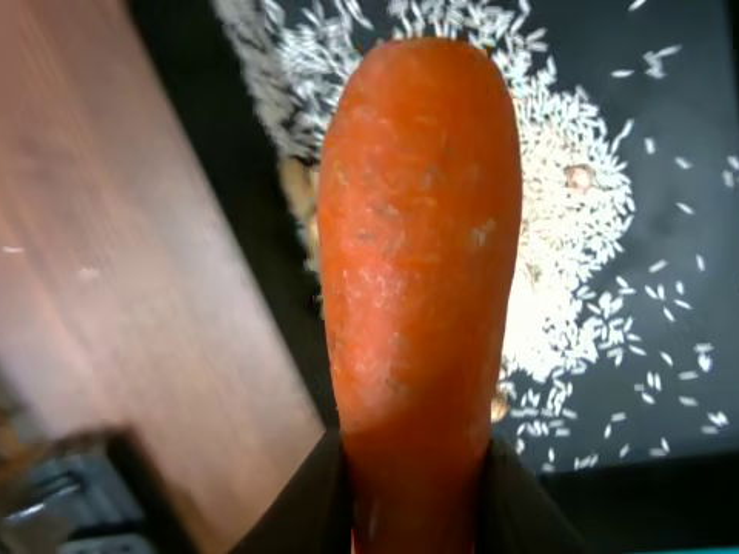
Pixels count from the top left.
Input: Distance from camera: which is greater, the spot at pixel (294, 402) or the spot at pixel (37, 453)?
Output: The spot at pixel (37, 453), I'd say.
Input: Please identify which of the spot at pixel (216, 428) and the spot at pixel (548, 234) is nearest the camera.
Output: The spot at pixel (548, 234) is the nearer one.
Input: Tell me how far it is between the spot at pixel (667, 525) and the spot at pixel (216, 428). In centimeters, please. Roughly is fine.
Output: They're about 23 cm apart.
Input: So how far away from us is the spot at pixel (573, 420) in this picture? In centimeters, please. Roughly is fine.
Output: It's 22 cm away.
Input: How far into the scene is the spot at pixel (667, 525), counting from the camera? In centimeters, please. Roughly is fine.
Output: I'd say 19 cm.
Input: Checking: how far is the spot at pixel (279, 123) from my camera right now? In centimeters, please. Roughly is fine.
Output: Somewhere near 20 cm.
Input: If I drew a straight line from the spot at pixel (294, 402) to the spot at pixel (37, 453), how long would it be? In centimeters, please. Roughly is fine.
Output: 18 cm or so.
